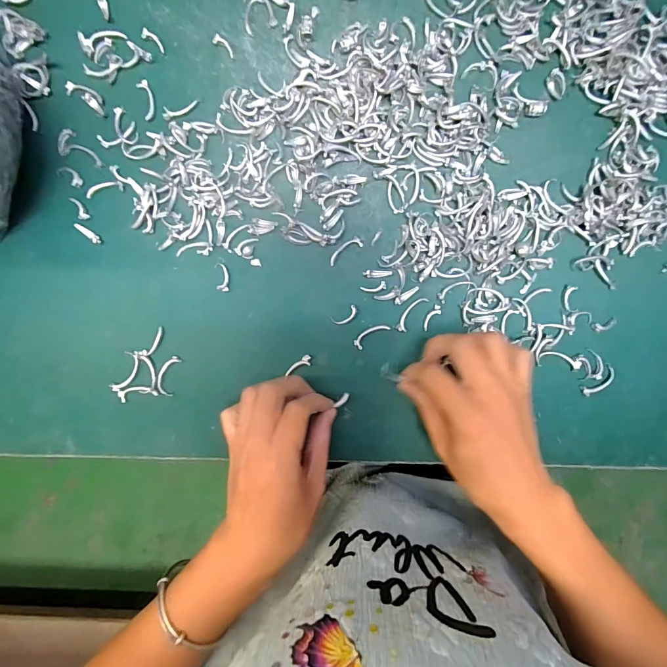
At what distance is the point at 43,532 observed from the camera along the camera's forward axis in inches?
39.88

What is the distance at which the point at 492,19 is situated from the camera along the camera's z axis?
292mm

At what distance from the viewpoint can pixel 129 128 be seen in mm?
290

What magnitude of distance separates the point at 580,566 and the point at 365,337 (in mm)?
207

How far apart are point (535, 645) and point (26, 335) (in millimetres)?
385

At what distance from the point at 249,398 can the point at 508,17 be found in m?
0.349

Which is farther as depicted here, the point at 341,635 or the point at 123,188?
the point at 123,188

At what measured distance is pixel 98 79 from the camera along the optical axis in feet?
0.949

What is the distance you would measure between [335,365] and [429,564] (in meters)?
0.146

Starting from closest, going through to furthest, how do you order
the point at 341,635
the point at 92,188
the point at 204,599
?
the point at 341,635 < the point at 204,599 < the point at 92,188

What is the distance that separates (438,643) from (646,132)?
0.378m

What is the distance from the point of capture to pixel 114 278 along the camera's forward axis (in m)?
0.292

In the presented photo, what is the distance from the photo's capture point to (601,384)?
297 mm

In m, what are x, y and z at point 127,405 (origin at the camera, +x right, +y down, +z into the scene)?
(-0.162, 0.056, 0.295)

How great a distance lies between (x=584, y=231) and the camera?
11.48 inches

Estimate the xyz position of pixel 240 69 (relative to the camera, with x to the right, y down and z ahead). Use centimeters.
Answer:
(-7.2, -20.5, 29.4)

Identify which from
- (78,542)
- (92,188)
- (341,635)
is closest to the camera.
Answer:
(341,635)

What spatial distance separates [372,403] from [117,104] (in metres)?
0.304

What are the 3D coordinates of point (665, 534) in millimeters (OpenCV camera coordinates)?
(1007, 608, 1144)

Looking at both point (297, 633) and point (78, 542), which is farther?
point (78, 542)

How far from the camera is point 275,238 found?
0.292 meters

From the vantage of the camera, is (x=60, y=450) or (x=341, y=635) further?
(x=60, y=450)

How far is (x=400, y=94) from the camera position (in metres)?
0.291
